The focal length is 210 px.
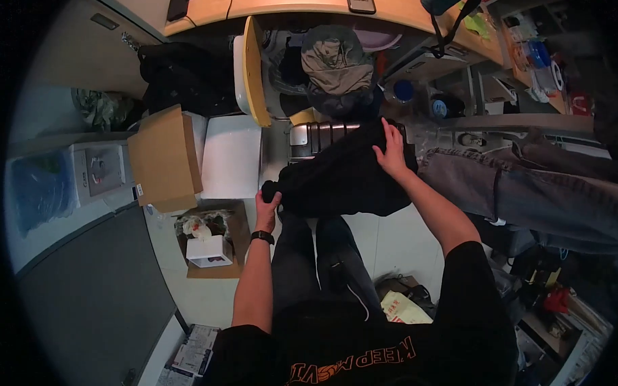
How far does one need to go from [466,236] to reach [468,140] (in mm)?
1382

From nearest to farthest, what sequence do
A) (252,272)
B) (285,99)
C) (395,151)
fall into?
(252,272), (395,151), (285,99)

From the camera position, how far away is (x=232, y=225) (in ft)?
3.47

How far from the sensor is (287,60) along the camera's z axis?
67.2cm

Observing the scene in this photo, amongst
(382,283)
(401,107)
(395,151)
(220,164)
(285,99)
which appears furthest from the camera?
(382,283)

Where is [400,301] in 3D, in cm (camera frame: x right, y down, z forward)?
(60.8, 74.4, 118.0)

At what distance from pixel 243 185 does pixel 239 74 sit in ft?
1.80

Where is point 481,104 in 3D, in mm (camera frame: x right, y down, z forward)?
(915, -481, 753)

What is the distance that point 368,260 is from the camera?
144.4 cm

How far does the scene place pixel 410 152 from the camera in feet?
1.96

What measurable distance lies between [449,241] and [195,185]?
84.3cm

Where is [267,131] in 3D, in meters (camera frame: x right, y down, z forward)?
(-0.261, -0.377, 1.229)

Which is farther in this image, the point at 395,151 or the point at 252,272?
the point at 395,151

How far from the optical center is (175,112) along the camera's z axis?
665 millimetres

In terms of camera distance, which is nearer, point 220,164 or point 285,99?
point 285,99

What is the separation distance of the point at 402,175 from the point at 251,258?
42.2 cm

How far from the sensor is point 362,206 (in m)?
0.70

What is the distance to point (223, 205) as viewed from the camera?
3.512ft

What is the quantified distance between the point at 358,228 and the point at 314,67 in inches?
43.84

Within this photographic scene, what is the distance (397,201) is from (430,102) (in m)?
0.84

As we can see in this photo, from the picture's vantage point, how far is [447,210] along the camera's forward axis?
33.6cm

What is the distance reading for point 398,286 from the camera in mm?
1353
